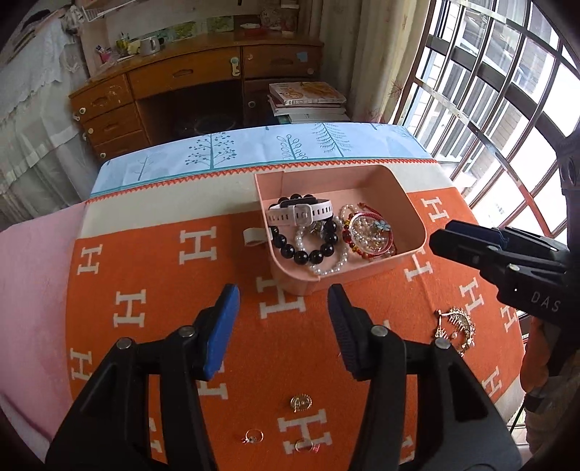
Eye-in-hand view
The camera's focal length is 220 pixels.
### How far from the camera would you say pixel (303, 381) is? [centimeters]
17.2

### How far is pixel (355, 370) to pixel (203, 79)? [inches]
39.8

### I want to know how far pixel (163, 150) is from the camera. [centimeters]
34.0

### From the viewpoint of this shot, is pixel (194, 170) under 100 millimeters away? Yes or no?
No

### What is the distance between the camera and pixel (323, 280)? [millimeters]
191

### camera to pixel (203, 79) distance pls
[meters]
0.735

